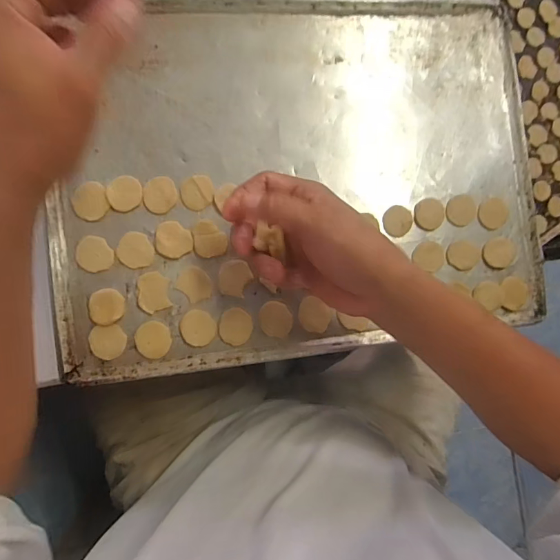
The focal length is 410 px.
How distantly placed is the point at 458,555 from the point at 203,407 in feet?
1.031

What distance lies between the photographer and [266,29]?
0.390 meters

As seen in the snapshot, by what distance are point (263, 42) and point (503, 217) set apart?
0.937 ft

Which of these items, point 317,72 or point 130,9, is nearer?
point 130,9

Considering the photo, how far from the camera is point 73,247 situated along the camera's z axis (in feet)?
1.168

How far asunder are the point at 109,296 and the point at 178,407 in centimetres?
19.3

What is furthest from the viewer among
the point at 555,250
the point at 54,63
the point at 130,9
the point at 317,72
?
the point at 555,250

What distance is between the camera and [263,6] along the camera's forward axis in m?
0.390

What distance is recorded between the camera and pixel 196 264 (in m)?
0.370

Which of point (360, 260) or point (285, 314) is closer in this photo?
point (360, 260)

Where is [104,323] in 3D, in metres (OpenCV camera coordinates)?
(-0.146, 0.037, 0.349)

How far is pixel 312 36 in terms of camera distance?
396mm

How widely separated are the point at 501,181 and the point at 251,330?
0.293m

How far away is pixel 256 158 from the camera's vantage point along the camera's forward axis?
387 mm

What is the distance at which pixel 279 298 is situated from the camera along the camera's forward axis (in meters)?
0.371

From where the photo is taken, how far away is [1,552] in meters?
0.268

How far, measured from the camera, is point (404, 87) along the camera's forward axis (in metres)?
0.413

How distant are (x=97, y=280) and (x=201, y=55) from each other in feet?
0.731

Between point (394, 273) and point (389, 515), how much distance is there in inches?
7.36

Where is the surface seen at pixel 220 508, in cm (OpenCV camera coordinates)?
(-4.7, 18.1, 31.7)

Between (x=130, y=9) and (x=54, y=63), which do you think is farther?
(x=130, y=9)

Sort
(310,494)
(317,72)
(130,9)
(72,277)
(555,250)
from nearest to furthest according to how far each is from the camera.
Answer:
(130,9) < (310,494) < (72,277) < (317,72) < (555,250)

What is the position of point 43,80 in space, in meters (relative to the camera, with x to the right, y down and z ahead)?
(-0.118, -0.100, 0.217)
